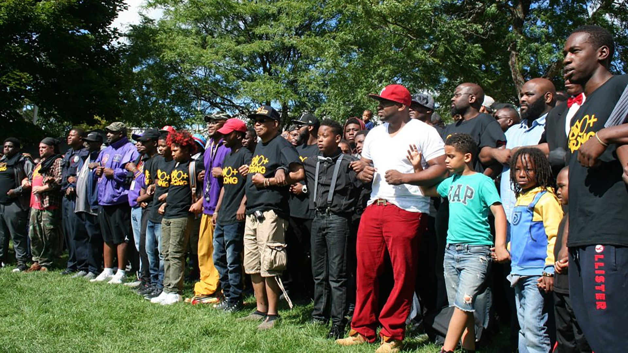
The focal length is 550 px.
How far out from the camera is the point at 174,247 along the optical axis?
7.56m

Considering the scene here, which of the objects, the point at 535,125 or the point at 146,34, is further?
the point at 146,34

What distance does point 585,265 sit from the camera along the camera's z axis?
3068 millimetres

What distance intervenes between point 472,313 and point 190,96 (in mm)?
29687

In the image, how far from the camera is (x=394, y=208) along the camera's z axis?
17.0 ft

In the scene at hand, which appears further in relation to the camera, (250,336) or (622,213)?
(250,336)

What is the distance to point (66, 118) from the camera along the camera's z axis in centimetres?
2575

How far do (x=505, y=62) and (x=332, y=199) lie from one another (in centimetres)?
1372

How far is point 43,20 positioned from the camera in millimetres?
22703

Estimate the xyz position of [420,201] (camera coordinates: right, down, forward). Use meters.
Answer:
(1.00, 0.24, 5.20)

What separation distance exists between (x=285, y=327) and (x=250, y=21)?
95.6 ft

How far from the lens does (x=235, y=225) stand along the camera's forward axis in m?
6.95

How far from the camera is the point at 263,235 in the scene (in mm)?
6328

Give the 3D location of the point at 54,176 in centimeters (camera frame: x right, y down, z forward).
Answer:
(-500, 0, 1066)

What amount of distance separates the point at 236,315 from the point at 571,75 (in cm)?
486

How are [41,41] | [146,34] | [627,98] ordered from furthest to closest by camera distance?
[146,34]
[41,41]
[627,98]

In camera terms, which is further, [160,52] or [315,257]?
[160,52]

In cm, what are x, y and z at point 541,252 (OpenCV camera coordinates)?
(176, 59, 430)

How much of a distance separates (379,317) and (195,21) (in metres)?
30.0

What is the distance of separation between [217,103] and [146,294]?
26.2 m

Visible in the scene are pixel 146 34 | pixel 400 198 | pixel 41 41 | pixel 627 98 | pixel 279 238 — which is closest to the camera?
pixel 627 98

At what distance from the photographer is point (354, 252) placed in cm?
626

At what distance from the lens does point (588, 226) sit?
10.0 ft
